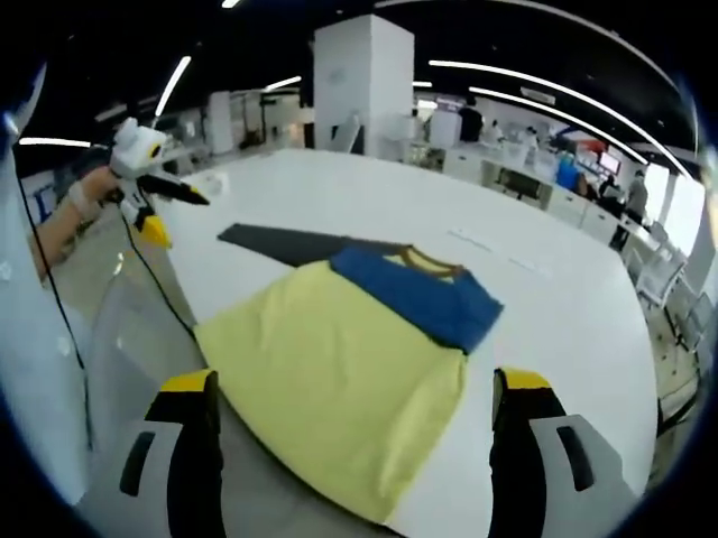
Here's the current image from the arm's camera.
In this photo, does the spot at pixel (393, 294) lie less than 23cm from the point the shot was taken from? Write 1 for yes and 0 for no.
0
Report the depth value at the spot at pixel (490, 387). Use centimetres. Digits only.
24.8
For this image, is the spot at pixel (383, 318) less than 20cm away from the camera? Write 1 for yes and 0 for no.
0
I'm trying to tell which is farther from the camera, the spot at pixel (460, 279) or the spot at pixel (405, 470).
spot at pixel (460, 279)
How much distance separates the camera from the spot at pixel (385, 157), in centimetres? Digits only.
288.6
